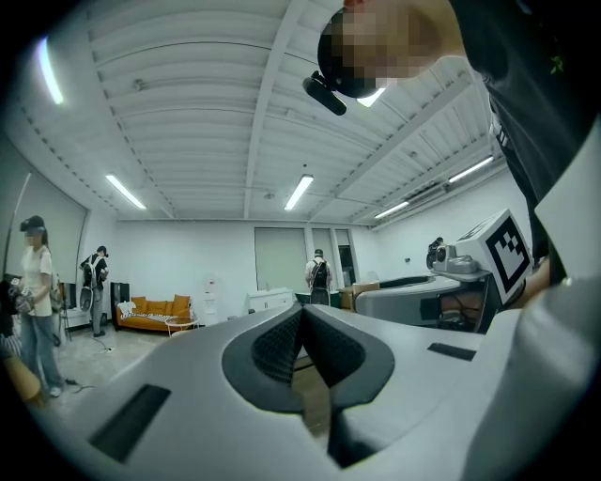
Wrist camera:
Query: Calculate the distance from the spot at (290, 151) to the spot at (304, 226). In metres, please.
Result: Straight line: 3.12 meters.
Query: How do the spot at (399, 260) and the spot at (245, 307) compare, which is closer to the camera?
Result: The spot at (245, 307), by the look of it.
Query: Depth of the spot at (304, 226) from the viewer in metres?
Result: Depth: 5.12 meters.
